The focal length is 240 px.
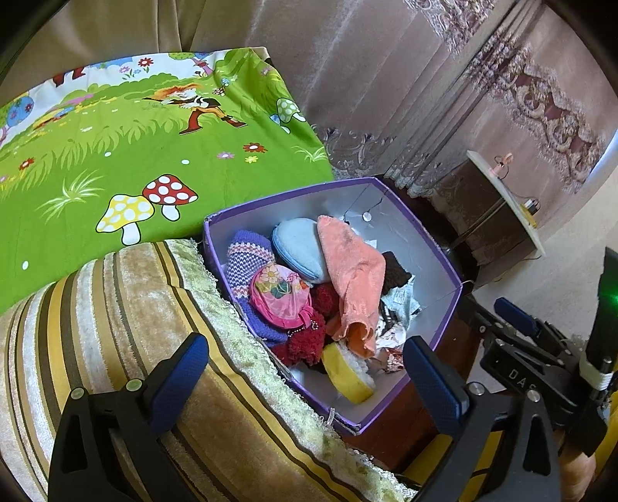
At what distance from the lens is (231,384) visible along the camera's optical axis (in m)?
0.102

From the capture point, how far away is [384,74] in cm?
63.9

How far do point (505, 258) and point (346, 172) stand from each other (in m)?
1.329

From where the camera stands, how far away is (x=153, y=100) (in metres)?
0.305

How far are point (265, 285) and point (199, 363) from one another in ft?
0.445

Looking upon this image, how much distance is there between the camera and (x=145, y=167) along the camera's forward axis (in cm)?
22.1

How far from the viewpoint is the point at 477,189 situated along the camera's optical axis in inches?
53.43

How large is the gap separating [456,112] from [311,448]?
173.3cm

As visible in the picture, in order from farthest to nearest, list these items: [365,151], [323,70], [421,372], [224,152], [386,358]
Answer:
[365,151]
[323,70]
[224,152]
[386,358]
[421,372]

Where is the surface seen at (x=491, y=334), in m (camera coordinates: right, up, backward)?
(0.126, -0.046, -0.119)

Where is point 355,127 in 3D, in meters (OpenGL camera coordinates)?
(0.221, 0.601, -0.884)

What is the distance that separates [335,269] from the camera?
25.6 cm

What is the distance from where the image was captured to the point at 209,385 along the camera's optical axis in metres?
0.095

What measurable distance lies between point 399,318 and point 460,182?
1.634 metres

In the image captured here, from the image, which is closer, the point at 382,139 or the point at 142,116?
the point at 142,116

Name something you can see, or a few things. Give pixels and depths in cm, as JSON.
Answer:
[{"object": "striped gold cushion", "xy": [115, 309], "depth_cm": 10.0}, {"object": "peach towel", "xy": [355, 270], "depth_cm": 25.7}, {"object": "purple-rimmed cardboard box", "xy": [425, 251], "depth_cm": 36.7}, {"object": "yellow sponge", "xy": [345, 377], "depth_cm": 20.9}, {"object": "green cartoon sheet", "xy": [115, 154], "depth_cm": 21.2}, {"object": "pink flowered pouch", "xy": [279, 295], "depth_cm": 22.7}]

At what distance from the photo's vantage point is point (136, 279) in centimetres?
12.1

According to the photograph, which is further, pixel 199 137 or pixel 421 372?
pixel 199 137
